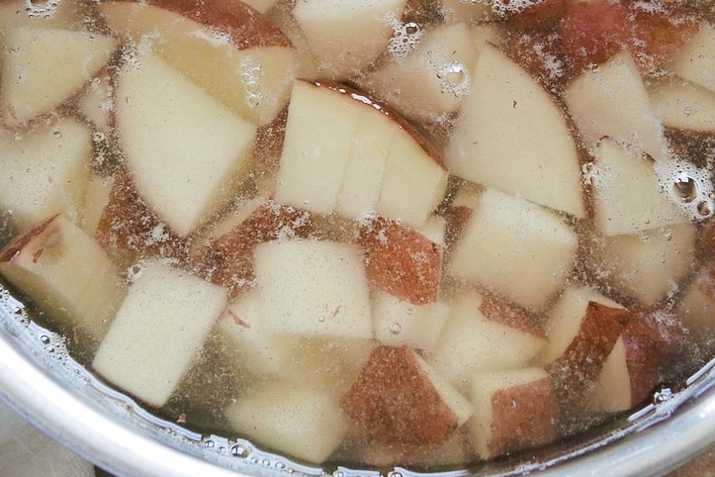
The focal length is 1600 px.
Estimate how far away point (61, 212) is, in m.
0.332
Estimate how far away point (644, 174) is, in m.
0.334
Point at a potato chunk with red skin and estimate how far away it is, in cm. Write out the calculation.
Location: (624, 31)
Edge pixels: (560, 30), (696, 30)
Apparent span = 696 - 560 = 136 px
Actual span: about 2.9 cm
Depth = focal length * actual span / apparent span = 1600 * 2.9 / 136 = 34.1 cm
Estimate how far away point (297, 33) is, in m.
0.340
